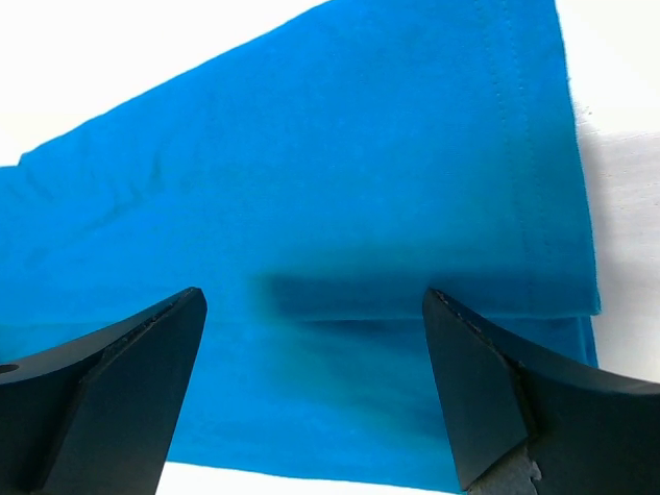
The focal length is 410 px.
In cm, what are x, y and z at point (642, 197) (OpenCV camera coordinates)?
(9.7, -1.5, 12.5)

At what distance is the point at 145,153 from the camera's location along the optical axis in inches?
7.72

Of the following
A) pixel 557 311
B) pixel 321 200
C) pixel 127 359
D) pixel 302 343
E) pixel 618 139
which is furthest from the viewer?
pixel 302 343

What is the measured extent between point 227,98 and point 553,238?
13.6cm

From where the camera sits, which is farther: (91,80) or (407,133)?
(91,80)

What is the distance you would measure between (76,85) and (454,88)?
0.601 ft

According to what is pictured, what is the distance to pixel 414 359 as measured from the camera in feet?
0.566

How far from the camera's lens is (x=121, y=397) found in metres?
0.090

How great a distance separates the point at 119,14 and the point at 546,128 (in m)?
0.183

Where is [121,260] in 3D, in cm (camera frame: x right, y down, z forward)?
(-11.6, 0.7, 22.6)

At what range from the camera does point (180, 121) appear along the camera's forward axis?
18.3 centimetres

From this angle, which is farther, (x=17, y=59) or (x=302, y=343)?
(x=17, y=59)

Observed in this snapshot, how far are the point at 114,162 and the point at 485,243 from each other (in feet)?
0.592

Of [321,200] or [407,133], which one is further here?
[321,200]

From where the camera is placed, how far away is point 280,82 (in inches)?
6.28

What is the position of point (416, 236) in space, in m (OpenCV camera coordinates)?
(0.033, -0.004, 0.156)

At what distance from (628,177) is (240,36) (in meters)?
0.146

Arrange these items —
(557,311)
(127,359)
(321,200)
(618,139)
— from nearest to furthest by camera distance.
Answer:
1. (127,359)
2. (618,139)
3. (557,311)
4. (321,200)

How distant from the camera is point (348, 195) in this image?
16.2 centimetres

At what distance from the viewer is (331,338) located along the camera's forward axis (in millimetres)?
187

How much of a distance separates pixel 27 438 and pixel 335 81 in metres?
0.136

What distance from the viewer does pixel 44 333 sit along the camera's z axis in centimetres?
28.2

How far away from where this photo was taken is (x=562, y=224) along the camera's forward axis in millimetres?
135
